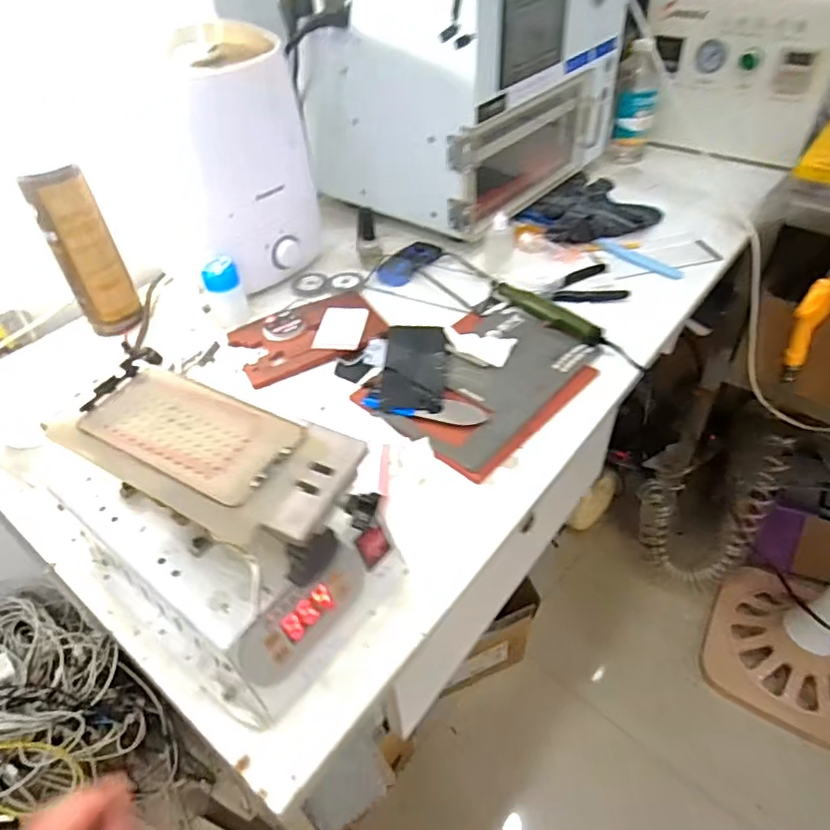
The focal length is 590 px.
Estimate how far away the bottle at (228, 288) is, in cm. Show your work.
Edge pixels: (213, 258), (235, 328)
Actual size ~ 8.6 cm
Size in the image = sqrt((235 - 213)**2 + (328 - 258)**2) = 73 px
Distance = focal length * actual size / size in the image = 590 * 8.6 / 73 = 69.5 cm
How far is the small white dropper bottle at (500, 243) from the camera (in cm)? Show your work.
Edge pixels: (499, 212), (498, 275)
Actual size ~ 7.8 cm
Size in the image = sqrt((499 - 498)**2 + (275 - 212)**2) = 63 px
Distance = focal length * actual size / size in the image = 590 * 7.8 / 63 = 73.0 cm
